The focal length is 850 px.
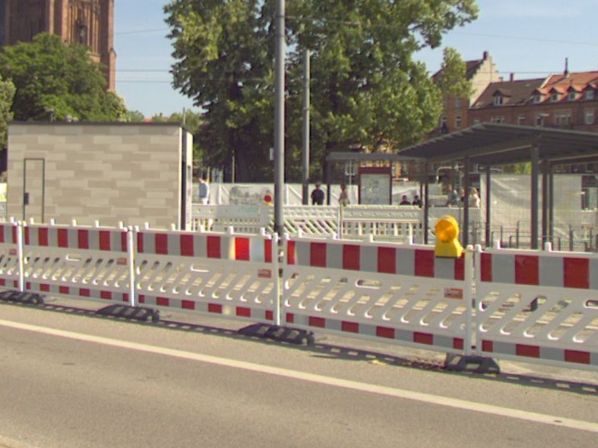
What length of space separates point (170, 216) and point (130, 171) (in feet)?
4.01

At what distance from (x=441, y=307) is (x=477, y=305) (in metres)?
2.26

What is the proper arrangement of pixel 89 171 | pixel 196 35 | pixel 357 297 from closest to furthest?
1. pixel 357 297
2. pixel 89 171
3. pixel 196 35

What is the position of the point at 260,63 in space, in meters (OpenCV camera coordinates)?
(-2.47, -10.15, 55.12)

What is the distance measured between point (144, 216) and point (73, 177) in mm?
1707

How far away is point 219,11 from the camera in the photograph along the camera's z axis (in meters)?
57.5

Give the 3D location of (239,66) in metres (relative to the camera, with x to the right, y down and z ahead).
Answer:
(-3.99, -10.26, 56.68)

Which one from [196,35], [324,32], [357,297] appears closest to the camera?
[357,297]

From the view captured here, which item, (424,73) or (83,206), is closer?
(83,206)

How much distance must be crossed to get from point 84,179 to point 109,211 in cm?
84

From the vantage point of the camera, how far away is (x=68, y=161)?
680 inches

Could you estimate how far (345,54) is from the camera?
189 ft

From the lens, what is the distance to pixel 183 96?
58.8m

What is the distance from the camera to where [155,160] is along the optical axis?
1734 centimetres

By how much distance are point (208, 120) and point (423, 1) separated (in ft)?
53.8

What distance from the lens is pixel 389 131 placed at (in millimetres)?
56928

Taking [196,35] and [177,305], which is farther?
[196,35]

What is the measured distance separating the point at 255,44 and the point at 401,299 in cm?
4331

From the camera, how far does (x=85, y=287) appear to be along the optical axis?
13280 millimetres

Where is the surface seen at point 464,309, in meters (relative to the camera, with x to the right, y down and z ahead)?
(2.10, 1.06, 11.59)

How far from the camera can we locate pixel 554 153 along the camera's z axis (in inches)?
633

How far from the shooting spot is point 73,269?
684 inches

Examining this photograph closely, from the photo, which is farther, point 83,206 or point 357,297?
point 83,206
